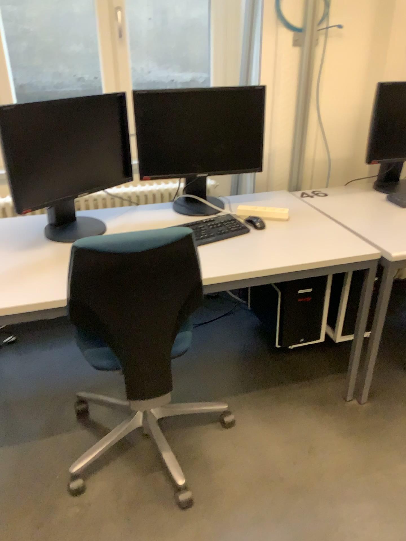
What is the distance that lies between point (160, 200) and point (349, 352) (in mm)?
1240

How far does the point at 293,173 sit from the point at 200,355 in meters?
1.06

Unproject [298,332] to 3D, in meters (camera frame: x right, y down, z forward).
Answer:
(0.43, 0.30, 2.03)

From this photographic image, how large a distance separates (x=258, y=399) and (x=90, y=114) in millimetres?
1381

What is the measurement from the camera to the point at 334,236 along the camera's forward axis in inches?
70.4

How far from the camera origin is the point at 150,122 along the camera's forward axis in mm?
1847

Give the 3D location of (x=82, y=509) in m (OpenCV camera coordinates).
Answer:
(-0.41, 0.84, 1.53)

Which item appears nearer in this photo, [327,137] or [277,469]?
[277,469]

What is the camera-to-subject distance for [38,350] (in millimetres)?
2316

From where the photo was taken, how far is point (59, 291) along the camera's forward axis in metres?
1.42

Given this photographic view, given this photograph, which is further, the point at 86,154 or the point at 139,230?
the point at 86,154

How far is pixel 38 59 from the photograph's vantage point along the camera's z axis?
3.83 meters

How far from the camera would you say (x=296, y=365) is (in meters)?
2.20

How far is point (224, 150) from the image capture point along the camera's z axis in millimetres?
1973

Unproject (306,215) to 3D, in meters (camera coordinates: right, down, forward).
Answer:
(0.47, -0.22, 2.01)

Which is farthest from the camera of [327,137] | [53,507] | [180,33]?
[180,33]

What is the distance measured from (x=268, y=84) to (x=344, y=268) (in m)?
1.04

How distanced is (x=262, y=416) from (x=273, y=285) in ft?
1.84

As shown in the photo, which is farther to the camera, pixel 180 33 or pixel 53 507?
pixel 180 33

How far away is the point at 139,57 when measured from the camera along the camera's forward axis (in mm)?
4227

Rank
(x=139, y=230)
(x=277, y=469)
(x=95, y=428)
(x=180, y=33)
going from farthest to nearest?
(x=180, y=33)
(x=95, y=428)
(x=277, y=469)
(x=139, y=230)

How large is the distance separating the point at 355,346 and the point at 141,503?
103 centimetres

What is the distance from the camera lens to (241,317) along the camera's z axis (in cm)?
260
